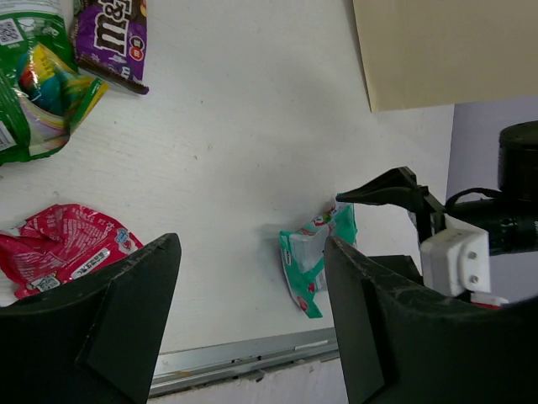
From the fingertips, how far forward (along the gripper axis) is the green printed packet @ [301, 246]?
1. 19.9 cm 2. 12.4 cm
2. 12.4 cm
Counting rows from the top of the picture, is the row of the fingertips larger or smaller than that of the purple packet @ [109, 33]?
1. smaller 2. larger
2. larger
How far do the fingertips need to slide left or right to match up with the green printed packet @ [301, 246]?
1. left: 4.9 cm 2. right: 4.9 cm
2. right: 4.9 cm
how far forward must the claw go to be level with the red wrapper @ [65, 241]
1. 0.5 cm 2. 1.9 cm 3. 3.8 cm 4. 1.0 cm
3. 3.8 cm
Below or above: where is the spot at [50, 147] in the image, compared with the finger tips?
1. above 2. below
1. above
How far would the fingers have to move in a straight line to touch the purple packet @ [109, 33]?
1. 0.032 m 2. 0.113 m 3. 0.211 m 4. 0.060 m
3. 0.211 m
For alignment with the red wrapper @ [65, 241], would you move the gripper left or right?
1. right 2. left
2. left
